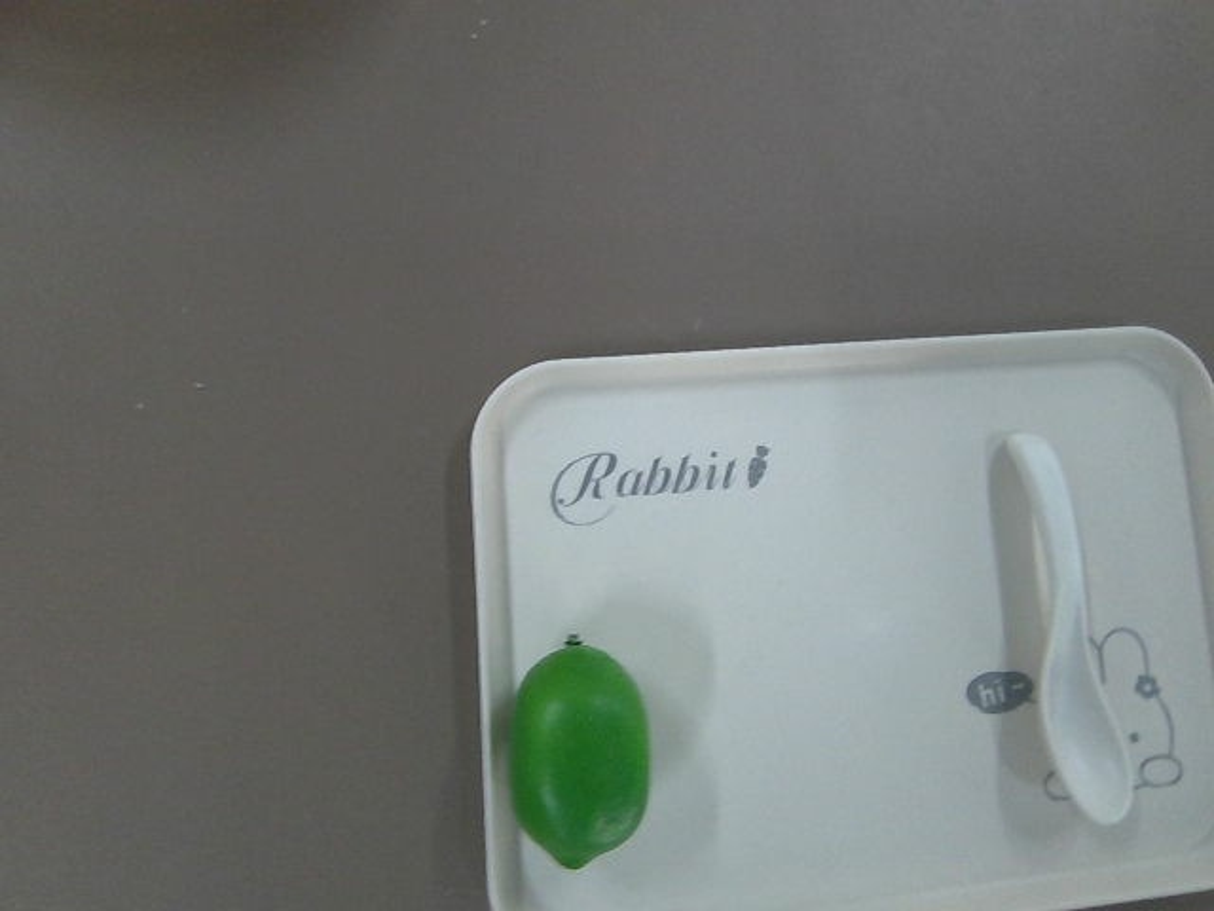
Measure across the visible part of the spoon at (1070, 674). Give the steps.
Physical size ≈ 15.4 cm
Edges: (1016, 433), (1104, 823)
Apparent size = √((1104 - 1016)² + (823 - 433)²) = 400 px
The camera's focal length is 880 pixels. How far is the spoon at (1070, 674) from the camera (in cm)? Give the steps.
Distance = focal length × physical size / apparent size = 880 × 15.4 / 400 = 33.9 cm
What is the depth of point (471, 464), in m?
0.332
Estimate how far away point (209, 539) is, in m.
0.326
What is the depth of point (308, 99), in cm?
35.0
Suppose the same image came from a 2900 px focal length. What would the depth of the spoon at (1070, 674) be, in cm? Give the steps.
Distance = focal length × physical size / apparent size = 2900 × 15.4 / 400 = 111.7 cm
